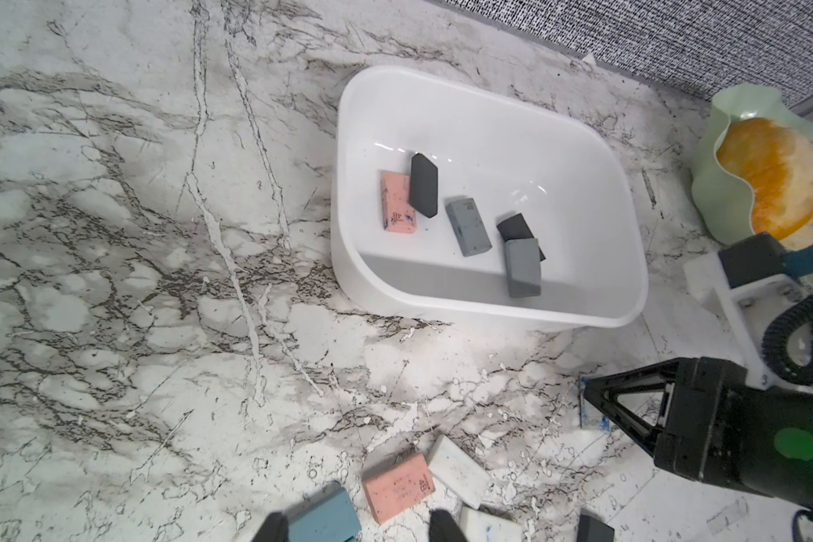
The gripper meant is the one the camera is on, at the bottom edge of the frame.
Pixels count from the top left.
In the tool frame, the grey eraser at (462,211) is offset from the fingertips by 89 mm right, 8 mm up and 254 mm forward.
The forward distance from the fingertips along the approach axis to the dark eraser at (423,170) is 259 mm.
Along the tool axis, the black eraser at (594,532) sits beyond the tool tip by 120 mm.
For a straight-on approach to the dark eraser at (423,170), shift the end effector 56 mm right and 38 mm up.
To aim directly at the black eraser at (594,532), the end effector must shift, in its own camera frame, down.
